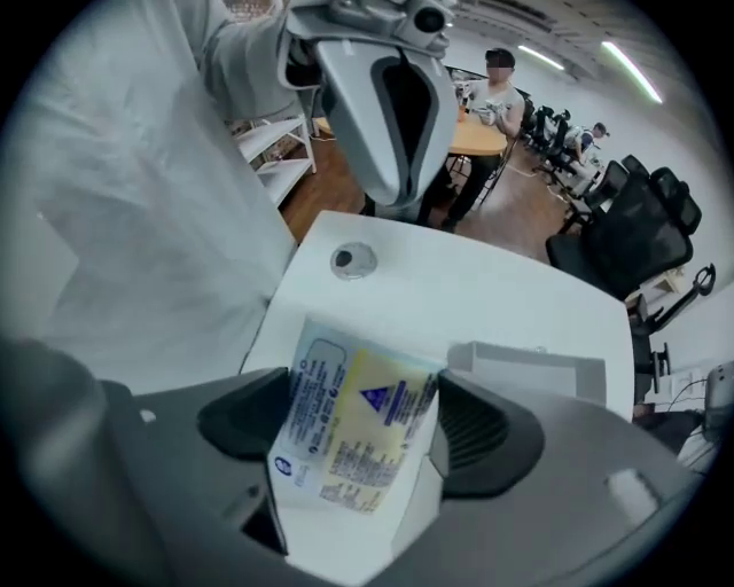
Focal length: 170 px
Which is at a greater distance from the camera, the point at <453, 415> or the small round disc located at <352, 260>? the small round disc located at <352, 260>
